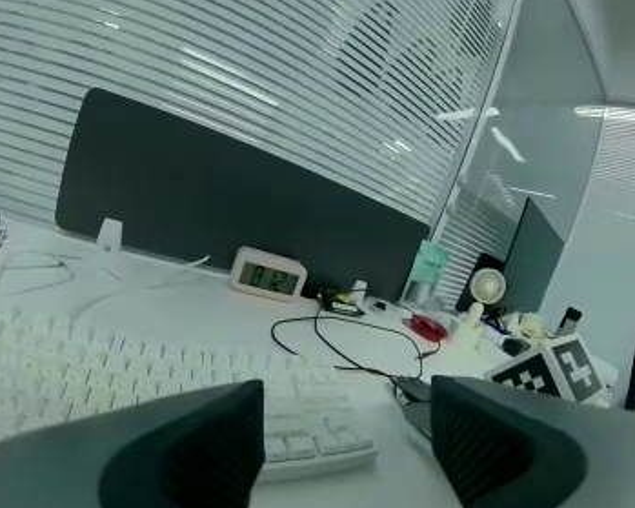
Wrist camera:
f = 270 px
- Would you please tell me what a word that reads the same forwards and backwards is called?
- A word that reads the same forwards and backwards is called a palindrome.
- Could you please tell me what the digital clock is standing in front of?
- The digital clock is standing in front of the long dark panel at the back of the desk.
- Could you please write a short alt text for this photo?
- A tilted, wide-angle view of a white office desk seen between two dark gripper fingers.
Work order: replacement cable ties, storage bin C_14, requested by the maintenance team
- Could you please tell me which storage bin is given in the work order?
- The work order gives storage bin C_14.
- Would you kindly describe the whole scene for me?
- The photo shows a white work surface with a pale keyboard, a small digital clock, black cables and a cluster of small items on the right. A long dark panel stands along the back, with slatted blinds behind it. Two dark gripper fingers reach in from the bottom of the view.
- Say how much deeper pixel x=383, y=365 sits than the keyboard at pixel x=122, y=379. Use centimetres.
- It's 23.5cm farther away.
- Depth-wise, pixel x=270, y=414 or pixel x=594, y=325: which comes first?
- Pixel x=270, y=414, it seems.
